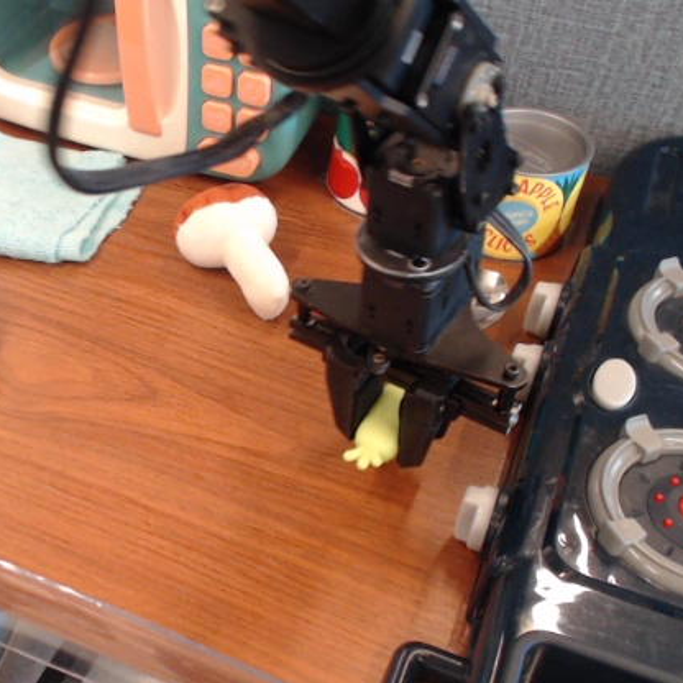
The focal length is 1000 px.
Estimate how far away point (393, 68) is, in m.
0.268
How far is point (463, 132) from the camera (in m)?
0.302
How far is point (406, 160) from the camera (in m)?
0.336
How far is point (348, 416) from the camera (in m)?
0.431
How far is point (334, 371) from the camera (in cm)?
41.5
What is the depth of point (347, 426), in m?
0.437
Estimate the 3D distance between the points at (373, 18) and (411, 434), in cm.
21.2
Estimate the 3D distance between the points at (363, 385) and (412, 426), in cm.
3.0
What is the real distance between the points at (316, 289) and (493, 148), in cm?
10.7
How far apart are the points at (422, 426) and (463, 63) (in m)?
0.159
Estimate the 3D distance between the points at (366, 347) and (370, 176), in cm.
9.3
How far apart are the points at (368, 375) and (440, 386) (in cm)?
4.0
